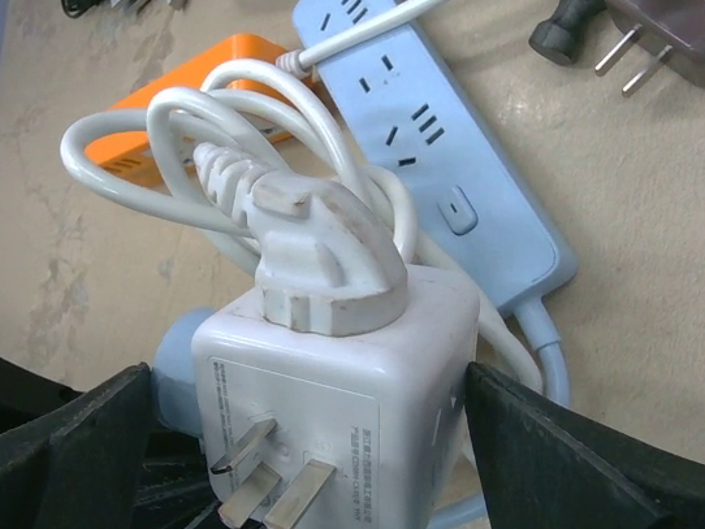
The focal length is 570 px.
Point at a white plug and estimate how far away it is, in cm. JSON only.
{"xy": [332, 356], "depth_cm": 11.3}
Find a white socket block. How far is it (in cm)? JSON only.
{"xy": [358, 394], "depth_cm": 11.1}
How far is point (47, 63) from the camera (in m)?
0.497
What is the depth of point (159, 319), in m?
0.360
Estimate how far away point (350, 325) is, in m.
0.118
